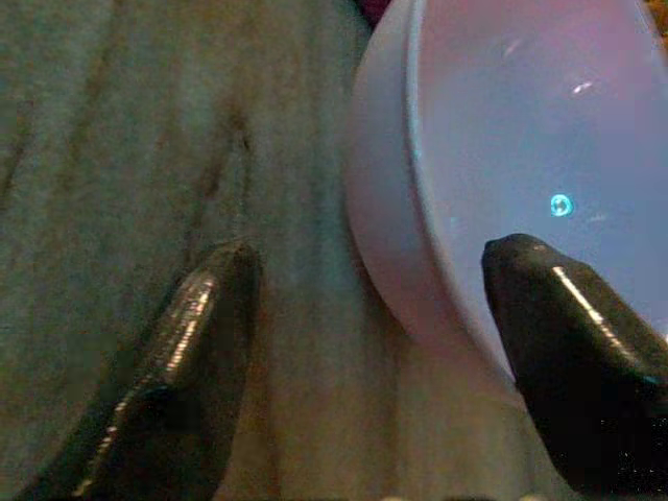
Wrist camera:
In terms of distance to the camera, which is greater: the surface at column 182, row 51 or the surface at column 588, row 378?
The surface at column 182, row 51.

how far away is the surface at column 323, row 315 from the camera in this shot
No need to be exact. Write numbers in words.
Twelve centimetres.

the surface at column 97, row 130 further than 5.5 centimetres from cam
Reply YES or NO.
YES.

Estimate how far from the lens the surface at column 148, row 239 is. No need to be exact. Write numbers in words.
Nine centimetres.

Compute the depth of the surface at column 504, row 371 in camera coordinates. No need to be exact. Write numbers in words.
Nine centimetres.

